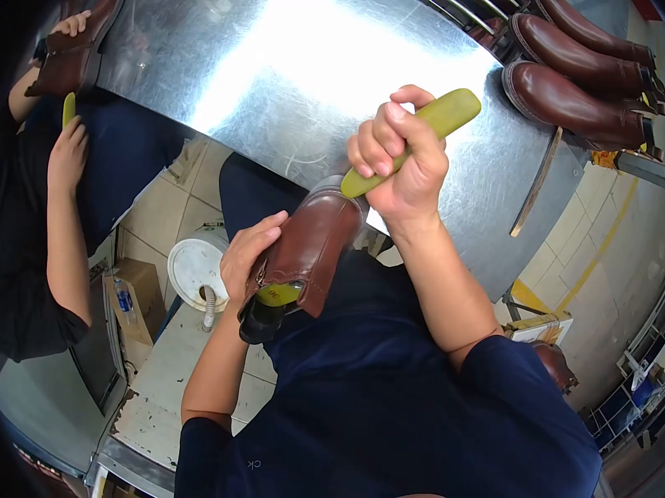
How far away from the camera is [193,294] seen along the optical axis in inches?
34.50

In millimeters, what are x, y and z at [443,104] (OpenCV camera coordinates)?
(92, -126, 179)

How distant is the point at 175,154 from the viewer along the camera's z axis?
1.436 ft

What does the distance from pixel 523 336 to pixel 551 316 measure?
156mm

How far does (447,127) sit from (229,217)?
384mm

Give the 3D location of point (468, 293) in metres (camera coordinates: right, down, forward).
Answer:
(0.160, 0.052, 0.268)

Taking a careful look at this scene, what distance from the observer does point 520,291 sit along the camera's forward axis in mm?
1286

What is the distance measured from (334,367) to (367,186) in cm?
22.7

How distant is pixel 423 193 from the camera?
20.7 cm

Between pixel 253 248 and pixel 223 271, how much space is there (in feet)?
0.200

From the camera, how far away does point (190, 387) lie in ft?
1.022

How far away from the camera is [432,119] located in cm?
18.7

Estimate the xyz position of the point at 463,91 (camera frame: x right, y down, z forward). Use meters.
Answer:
(0.109, -0.139, 0.168)

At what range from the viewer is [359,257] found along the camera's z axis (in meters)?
0.475

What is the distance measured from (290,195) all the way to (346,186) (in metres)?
0.188

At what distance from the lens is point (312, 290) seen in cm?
17.9

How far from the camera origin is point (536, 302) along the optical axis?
1.272 meters

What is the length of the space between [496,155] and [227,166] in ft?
1.434
